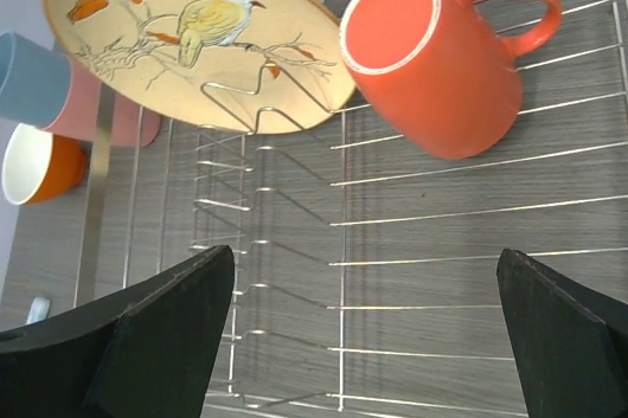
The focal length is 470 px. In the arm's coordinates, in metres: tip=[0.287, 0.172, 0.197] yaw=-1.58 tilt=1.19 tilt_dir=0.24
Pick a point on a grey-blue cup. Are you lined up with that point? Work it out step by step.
Grey-blue cup: pixel (29, 75)
Going straight down, the gripper lands at: (512, 292)
Error right in the image ≈ -0.360 m
Error up in the image ≈ 0.185 m
Image right, in the arm's axes = (cos(yaw), sin(yaw)) = (cos(-1.58), sin(-1.58)) = (-0.009, -1.000)
Image up, in the arm's axes = (-sin(yaw), cos(yaw)) = (1.000, -0.009)
Move = error right · image right + error up · image up = -0.360 · (-0.009, -1.000) + 0.185 · (1.000, -0.009) = (0.188, 0.358) m
New position = tip + move = (0.287, 0.172) + (0.188, 0.358) = (0.475, 0.530) m
Length of the move = √(0.188² + 0.358²) = 0.404 m
Lined up (within 0.02 m)? 0.404 ≥ 0.02, so no
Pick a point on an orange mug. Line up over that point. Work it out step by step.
Orange mug: pixel (425, 58)
Going straight down, the gripper lands at: (512, 292)
Error right in the image ≈ 0.001 m
Error up in the image ≈ 0.099 m
Image right, in the arm's axes = (cos(yaw), sin(yaw)) = (cos(-1.58), sin(-1.58)) = (-0.009, -1.000)
Image up, in the arm's axes = (-sin(yaw), cos(yaw)) = (1.000, -0.009)
Move = error right · image right + error up · image up = 0.001 · (-0.009, -1.000) + 0.099 · (1.000, -0.009) = (0.099, -0.002) m
New position = tip + move = (0.287, 0.172) + (0.099, -0.002) = (0.386, 0.170) m
Length of the move = √(0.099² + (-0.002)²) = 0.099 m
Lined up already (within 0.02 m)? 0.099 ≥ 0.02, so no
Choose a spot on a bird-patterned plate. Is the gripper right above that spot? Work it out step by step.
Bird-patterned plate: pixel (188, 27)
Going straight down, the gripper lands at: (512, 292)
Error right in the image ≈ -0.166 m
Error up in the image ≈ 0.170 m
Image right, in the arm's axes = (cos(yaw), sin(yaw)) = (cos(-1.58), sin(-1.58)) = (-0.009, -1.000)
Image up, in the arm's axes = (-sin(yaw), cos(yaw)) = (1.000, -0.009)
Move = error right · image right + error up · image up = -0.166 · (-0.009, -1.000) + 0.170 · (1.000, -0.009) = (0.171, 0.164) m
New position = tip + move = (0.287, 0.172) + (0.171, 0.164) = (0.458, 0.336) m
Length of the move = √(0.171² + 0.164²) = 0.237 m
Lined up (within 0.02 m)? 0.237 ≥ 0.02, so no
